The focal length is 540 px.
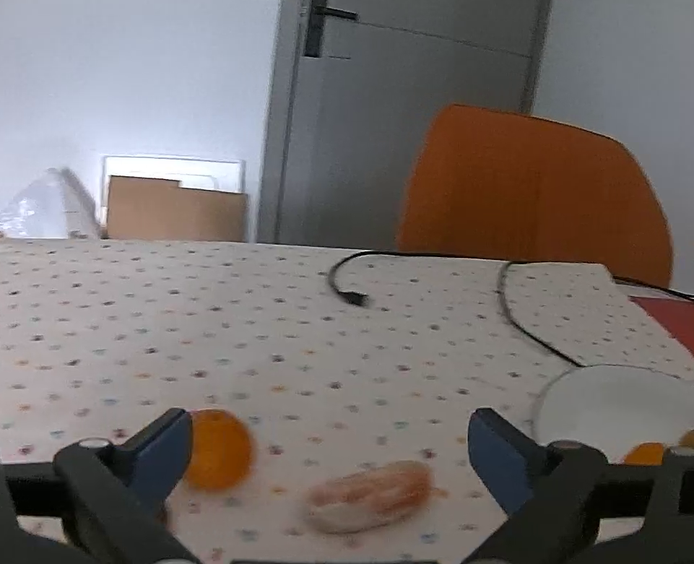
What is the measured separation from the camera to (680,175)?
105.1 centimetres

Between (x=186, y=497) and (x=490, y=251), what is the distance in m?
0.615

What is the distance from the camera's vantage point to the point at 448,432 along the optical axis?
320mm

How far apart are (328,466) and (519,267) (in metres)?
0.377

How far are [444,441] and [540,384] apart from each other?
0.110m

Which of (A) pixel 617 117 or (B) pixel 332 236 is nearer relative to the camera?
(A) pixel 617 117

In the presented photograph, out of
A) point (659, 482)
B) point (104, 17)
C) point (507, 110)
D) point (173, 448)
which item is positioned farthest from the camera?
point (507, 110)

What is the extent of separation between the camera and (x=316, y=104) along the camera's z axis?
1617 mm

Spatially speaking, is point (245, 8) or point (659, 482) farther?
point (245, 8)

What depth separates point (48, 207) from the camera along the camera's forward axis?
1.393 m

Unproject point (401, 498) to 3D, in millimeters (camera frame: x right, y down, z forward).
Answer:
(27, 105, 246)

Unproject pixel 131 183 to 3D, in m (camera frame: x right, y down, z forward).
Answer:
(-0.674, -0.312, 1.575)

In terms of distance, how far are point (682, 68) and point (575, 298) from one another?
887 mm

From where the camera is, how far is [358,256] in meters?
0.553

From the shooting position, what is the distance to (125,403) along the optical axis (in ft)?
0.987

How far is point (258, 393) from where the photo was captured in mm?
332

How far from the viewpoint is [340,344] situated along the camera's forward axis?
0.396 metres
